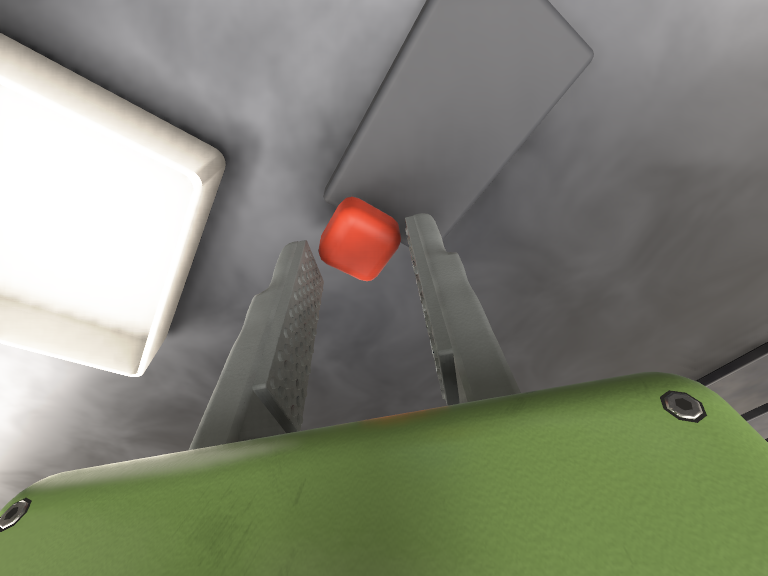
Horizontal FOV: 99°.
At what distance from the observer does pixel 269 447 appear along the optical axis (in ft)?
0.16

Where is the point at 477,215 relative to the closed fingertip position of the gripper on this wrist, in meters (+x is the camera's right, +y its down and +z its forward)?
(0.057, -0.014, 0.019)

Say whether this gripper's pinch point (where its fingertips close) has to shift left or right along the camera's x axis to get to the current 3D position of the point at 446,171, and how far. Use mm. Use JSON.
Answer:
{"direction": "right", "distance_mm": 36}

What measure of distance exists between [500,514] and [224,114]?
15.3 cm

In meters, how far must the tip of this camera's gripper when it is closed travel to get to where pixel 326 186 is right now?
0.03

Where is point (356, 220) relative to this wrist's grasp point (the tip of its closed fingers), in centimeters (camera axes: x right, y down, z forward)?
(0.0, -0.3, -2.4)

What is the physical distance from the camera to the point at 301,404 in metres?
0.09

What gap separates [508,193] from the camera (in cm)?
15.7

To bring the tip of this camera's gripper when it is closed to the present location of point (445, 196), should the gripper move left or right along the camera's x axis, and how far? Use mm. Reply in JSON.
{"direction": "right", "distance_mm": 37}

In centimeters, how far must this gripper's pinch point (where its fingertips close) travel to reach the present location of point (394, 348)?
10.0

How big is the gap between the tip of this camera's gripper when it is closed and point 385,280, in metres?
0.05

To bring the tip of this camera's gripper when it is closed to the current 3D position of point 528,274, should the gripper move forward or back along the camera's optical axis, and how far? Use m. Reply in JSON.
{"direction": "forward", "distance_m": 0.045}

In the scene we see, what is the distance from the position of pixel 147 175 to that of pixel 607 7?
189mm

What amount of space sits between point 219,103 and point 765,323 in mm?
362

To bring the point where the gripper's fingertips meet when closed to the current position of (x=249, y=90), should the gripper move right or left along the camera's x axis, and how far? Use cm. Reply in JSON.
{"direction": "left", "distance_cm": 4.2}

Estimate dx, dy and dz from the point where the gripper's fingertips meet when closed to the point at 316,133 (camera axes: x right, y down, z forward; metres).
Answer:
(-0.018, -0.042, -0.009)

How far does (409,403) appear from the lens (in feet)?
0.86

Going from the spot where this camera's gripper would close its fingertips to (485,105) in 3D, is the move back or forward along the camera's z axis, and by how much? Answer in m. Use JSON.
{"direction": "back", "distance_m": 0.022}

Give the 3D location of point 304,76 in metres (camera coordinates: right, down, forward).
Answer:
(-0.030, -0.080, 0.123)

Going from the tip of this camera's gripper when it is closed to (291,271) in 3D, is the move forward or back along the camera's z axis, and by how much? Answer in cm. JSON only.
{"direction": "back", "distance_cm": 3.2}
